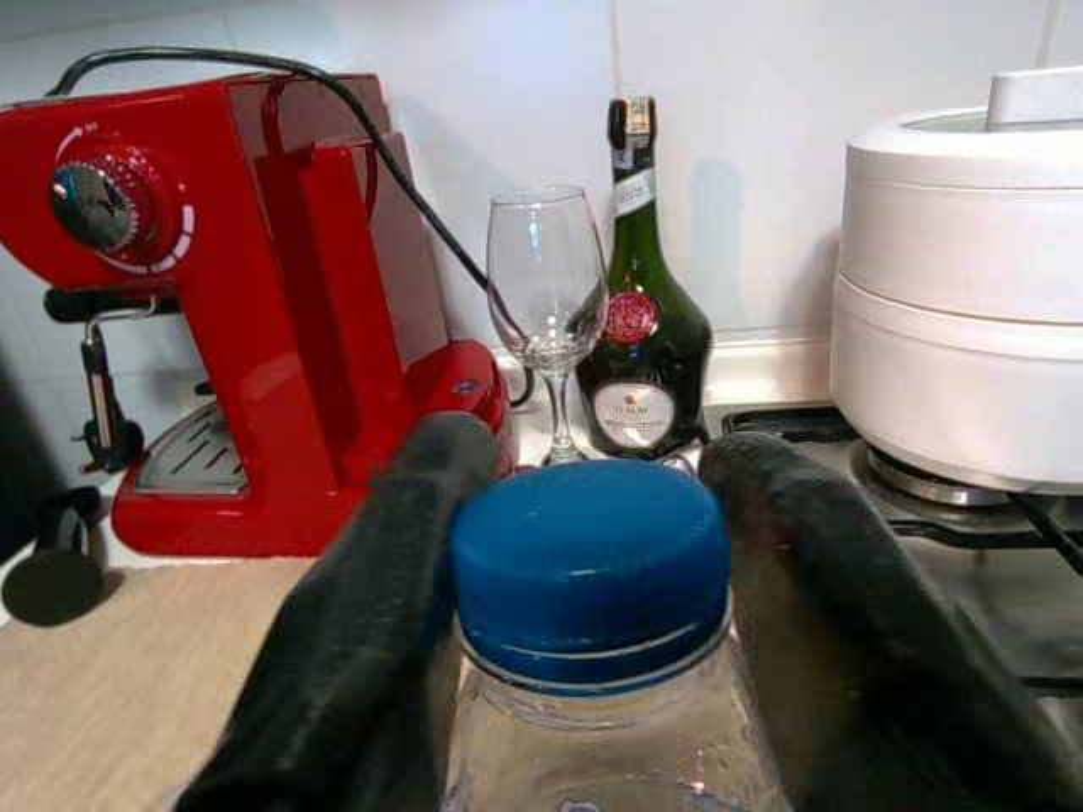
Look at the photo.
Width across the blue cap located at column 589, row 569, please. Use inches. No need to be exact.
Something like 1 in.
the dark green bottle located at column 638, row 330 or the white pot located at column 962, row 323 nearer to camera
The white pot is nearer the lens.
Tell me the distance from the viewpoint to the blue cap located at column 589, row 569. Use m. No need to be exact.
I'd estimate 0.07 m.
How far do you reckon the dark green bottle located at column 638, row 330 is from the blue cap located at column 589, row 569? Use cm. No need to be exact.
Roughly 39 cm in a straight line.
